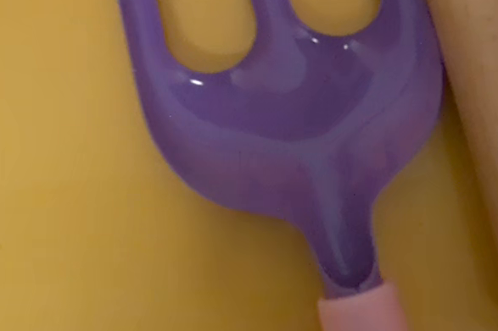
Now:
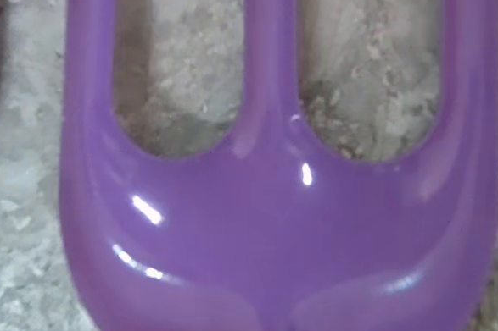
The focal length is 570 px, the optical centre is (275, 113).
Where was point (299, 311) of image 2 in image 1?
moved
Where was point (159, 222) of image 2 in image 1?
moved
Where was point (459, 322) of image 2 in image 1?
moved
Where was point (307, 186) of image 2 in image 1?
moved
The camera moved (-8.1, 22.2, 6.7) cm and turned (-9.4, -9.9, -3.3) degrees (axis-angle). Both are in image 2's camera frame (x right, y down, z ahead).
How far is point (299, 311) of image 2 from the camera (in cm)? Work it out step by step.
Same point in image 1: it moved, so can't triangulate
Depth ≈ 8.9 cm
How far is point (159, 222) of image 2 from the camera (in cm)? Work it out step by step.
Same point in image 1: it moved, so can't triangulate
Depth ≈ 9.5 cm
